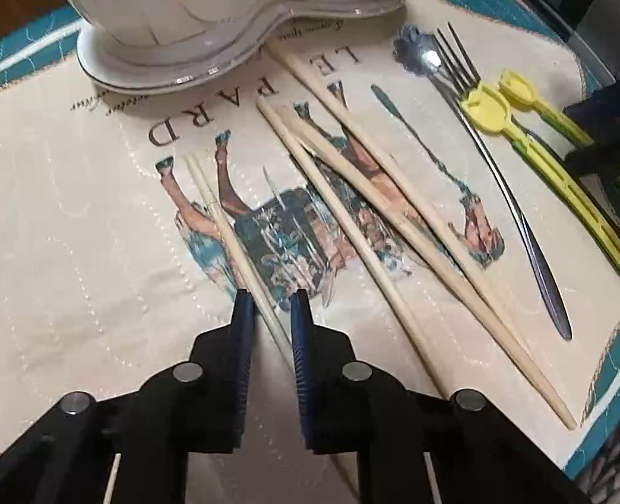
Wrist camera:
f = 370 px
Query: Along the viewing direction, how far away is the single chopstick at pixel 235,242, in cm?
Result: about 13.5 centimeters
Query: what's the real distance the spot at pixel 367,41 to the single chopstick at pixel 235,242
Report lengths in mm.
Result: about 130 millimeters
